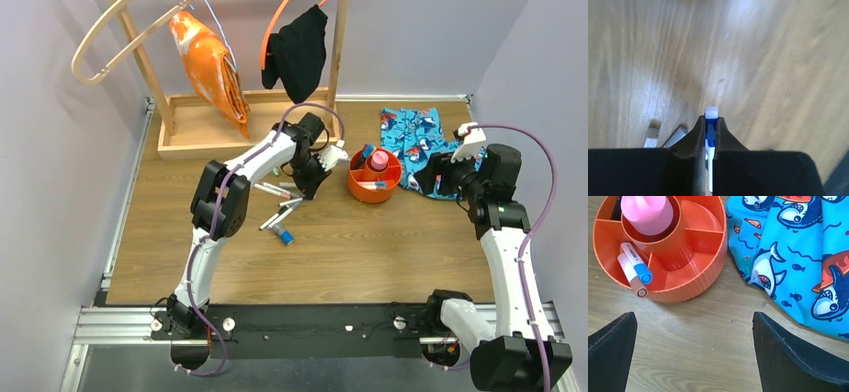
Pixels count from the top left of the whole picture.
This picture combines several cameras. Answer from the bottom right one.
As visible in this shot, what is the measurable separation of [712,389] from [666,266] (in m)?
0.16

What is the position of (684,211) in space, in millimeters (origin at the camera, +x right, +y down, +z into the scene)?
(-46, -113, 371)

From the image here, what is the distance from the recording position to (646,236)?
26.5cm

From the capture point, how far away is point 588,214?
0.41 m

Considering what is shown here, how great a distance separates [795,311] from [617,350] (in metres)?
0.27

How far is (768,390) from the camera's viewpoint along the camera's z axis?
11.7cm

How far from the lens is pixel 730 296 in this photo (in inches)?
14.62

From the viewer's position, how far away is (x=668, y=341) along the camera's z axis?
365 mm

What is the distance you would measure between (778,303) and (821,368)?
27.1cm

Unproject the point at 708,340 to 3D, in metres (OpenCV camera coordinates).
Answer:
(-0.013, 0.060, 0.362)

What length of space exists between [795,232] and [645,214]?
0.20 m

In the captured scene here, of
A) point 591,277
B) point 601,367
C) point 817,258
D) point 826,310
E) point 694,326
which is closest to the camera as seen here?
point 601,367

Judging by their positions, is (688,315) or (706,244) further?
(688,315)

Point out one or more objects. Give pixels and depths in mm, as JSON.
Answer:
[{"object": "blue cap", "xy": [645, 274], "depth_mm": 269}, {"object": "divided tub", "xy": [688, 288], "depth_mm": 298}, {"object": "blue shark-print cloth", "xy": [830, 203], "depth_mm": 333}, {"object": "pink tube", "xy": [646, 206], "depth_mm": 231}]

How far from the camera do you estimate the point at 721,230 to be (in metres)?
0.36

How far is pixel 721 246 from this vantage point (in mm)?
285

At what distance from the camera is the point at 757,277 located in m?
0.34

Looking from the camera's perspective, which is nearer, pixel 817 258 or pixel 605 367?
pixel 605 367
